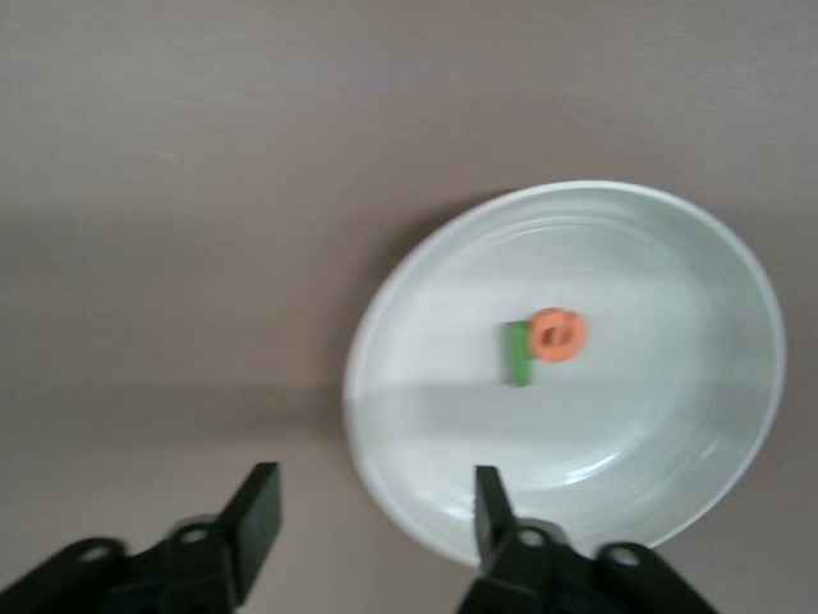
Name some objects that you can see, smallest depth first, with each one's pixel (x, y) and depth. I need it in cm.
orange round toy: [555, 334]; 22.8 cm
green plastic piece: [518, 356]; 23.2 cm
white plate: [674, 389]; 24.4 cm

